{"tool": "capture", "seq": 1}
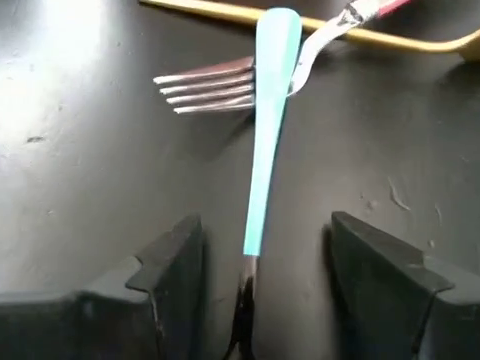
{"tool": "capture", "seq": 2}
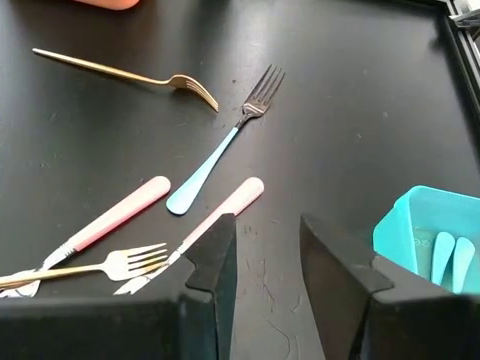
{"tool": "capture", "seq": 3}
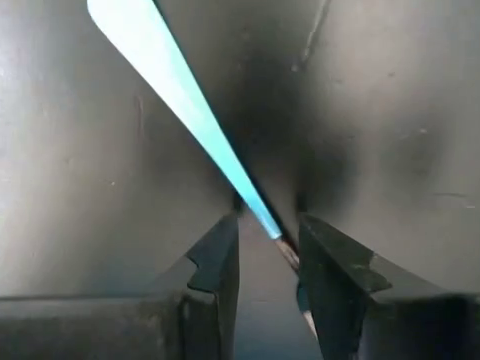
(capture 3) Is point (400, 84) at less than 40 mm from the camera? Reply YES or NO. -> NO.
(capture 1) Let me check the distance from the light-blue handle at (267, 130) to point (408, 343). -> Looks like 84 mm.
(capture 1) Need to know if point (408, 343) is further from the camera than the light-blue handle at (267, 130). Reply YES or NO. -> NO.
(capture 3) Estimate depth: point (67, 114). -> 111 mm, roughly.
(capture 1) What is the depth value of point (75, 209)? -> Its depth is about 126 mm.
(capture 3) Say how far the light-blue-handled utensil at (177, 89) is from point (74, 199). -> roughly 59 mm
